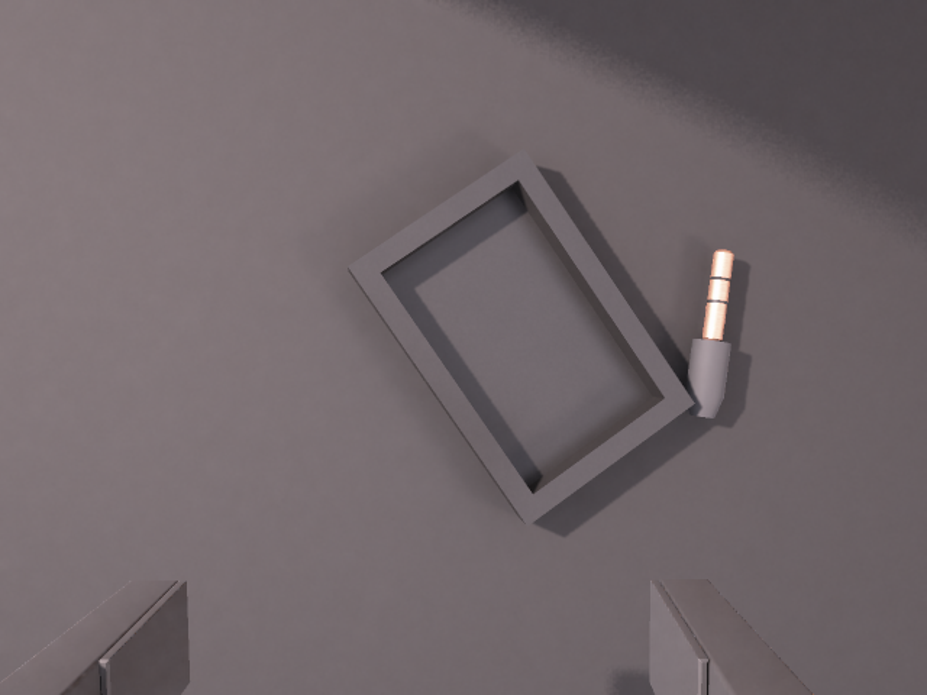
[request] How much lateral travel brings the tool tip in line with the tray located at 522,336 (m)? Tell me briefly.
[reply] Looks like 0.025 m right.
[request] How much lateral travel brings the tool tip in line with the plug located at 710,348 (m)? Tell me briefly.
[reply] Looks like 0.085 m right.
[request] How much lateral travel brings the tool tip in line with the spot at pixel 78,381 (m)? Tell me briefly.
[reply] Looks like 0.110 m left.
[request] How much lateral travel brings the tool tip in line with the spot at pixel 193,685 (m)? Tell me briefly.
[reply] Looks like 0.076 m left.
[request] How much lateral travel brings the tool tip in line with the spot at pixel 145,372 (m)? Tell me briefly.
[reply] Looks like 0.091 m left.
[request] Tell me the along-axis distance from the gripper's tips to the tray located at 522,336. Answer in m. Tell me briefly.
[reply] 0.121 m from the fingertips.
